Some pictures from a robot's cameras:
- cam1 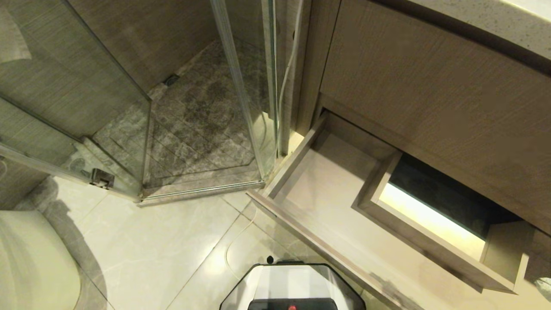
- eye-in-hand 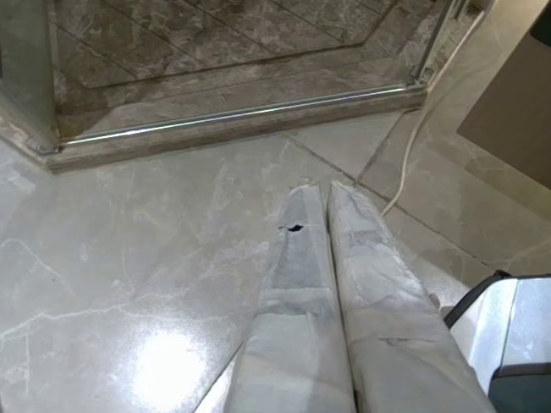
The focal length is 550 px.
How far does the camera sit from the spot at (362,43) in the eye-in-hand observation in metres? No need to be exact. Approximately 0.86 meters.
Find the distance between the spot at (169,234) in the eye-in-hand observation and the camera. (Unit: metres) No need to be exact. Approximately 0.78 meters.
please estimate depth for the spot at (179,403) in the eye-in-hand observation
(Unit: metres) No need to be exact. Approximately 0.71 meters.
